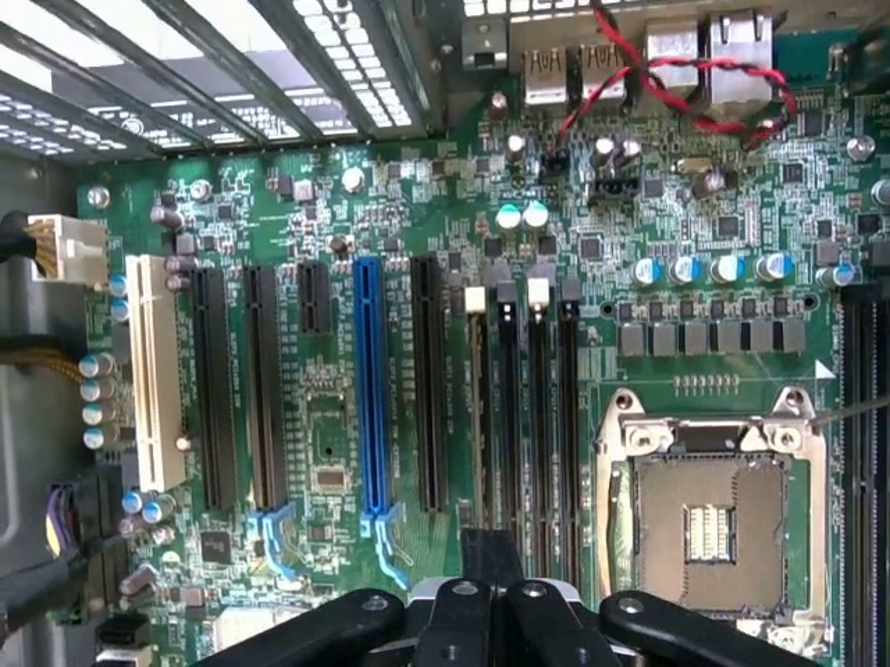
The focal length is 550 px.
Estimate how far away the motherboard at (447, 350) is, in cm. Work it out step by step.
True span ≈ 27.6 cm
Edge pixels: (91, 352), (852, 349)
Span in the image = √((852 − 91)² + (352 − 349)²) = 761 px
Distance from the camera = focal length × true span / span in the image = 550 × 27.6 / 761 = 19.9 cm
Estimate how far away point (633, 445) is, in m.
0.187
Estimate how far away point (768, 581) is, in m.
0.188
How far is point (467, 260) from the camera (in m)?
0.196
